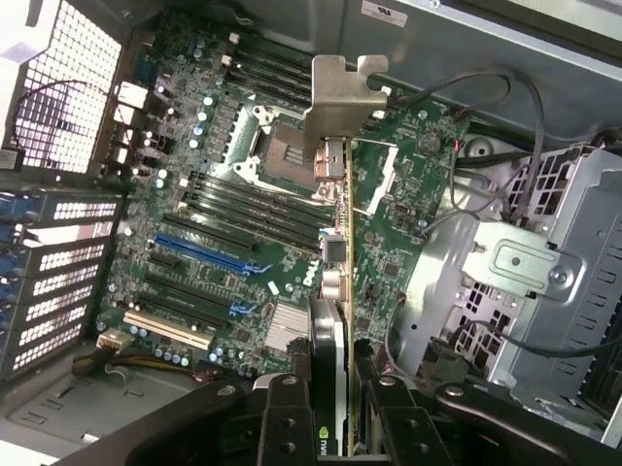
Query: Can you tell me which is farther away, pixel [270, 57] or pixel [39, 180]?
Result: Pixel [270, 57].
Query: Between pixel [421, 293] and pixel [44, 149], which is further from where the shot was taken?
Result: Pixel [421, 293].
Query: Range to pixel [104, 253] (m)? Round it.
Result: 0.36 m.
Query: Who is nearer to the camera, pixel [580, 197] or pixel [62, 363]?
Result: Pixel [580, 197].
